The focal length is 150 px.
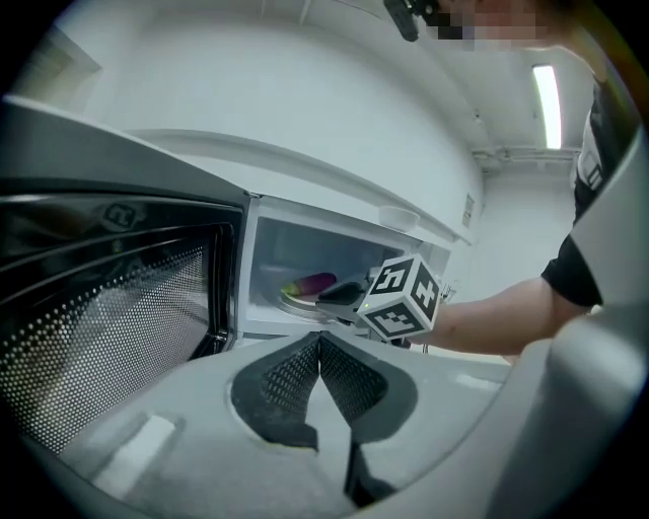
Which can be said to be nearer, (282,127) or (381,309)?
(381,309)

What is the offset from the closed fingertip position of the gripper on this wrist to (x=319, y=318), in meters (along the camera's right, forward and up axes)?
(-0.011, 0.194, -0.076)

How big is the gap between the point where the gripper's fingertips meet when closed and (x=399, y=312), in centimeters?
8.4

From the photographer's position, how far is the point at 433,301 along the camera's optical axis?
154 millimetres

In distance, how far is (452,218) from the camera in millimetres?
1911

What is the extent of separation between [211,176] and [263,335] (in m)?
0.280

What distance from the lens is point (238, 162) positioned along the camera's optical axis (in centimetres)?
77.8

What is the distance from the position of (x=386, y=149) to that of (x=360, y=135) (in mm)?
321

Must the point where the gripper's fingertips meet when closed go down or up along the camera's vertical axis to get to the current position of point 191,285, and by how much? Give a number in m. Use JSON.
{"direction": "up", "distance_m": 0.027}

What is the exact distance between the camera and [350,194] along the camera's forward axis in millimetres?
1241

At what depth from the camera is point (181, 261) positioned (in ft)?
0.317

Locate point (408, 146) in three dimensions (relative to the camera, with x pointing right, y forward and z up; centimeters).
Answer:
(94.5, 132.9, 120.5)

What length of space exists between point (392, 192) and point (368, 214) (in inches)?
14.18

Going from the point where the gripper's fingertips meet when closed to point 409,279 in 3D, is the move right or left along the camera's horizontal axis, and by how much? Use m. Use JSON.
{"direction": "right", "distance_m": 0.085}

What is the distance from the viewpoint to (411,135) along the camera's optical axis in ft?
4.279

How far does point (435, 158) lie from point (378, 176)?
3.531 ft

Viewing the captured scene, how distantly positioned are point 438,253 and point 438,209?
206.3 cm

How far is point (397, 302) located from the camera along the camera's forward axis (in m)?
0.142

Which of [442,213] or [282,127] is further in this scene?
[442,213]

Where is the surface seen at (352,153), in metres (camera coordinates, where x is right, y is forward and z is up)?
(0.264, 1.157, 0.886)

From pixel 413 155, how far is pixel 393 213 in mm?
1723

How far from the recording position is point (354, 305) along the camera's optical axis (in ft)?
0.757

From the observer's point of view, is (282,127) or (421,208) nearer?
(282,127)

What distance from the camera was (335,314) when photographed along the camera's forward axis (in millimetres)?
247

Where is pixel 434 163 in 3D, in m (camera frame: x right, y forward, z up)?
(1.441, 1.517, 1.190)

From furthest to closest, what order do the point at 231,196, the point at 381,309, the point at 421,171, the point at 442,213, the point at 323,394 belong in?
the point at 442,213, the point at 421,171, the point at 323,394, the point at 381,309, the point at 231,196

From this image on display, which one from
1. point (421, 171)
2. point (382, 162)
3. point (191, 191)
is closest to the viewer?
point (191, 191)
